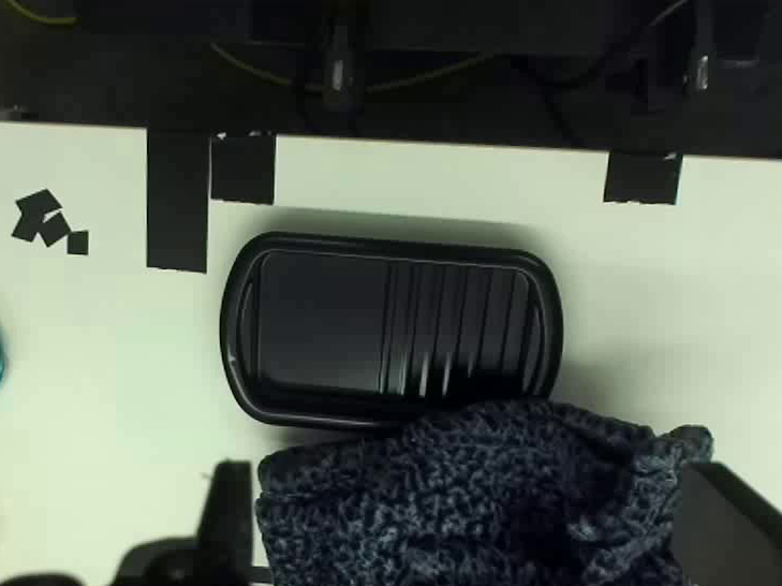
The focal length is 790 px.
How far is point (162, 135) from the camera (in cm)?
61.1
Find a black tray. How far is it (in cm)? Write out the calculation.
Location: (378, 331)
Opposite edges: (221, 324), (560, 349)
Size in the image = √((560 - 221)² + (349 - 324)²) = 340 px
Actual size ≈ 26.1 cm
Depth = focal length · actual size / size in the image = 790 · 26.1 / 340 = 60.6 cm
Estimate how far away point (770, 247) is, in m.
0.56
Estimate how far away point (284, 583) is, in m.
0.65
